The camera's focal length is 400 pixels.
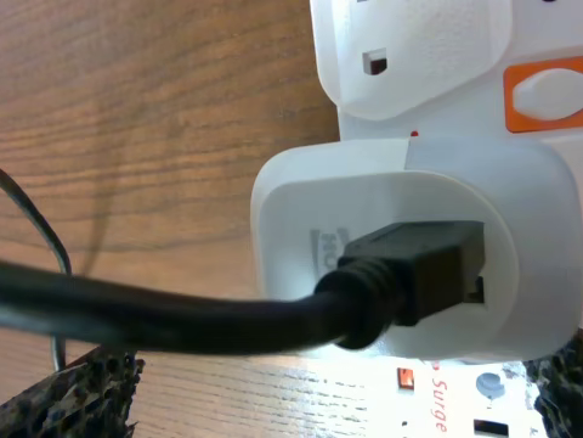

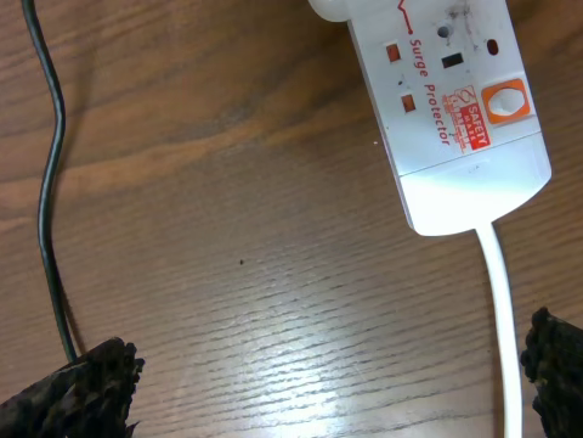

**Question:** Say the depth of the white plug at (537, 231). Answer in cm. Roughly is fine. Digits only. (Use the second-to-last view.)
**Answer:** 7

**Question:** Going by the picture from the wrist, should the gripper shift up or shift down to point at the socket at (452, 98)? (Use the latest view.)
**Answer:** up

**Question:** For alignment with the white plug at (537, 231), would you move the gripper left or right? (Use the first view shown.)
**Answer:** right

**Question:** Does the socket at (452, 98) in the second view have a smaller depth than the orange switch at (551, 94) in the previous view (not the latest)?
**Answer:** No.

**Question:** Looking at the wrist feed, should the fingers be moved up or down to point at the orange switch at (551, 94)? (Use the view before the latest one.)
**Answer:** up

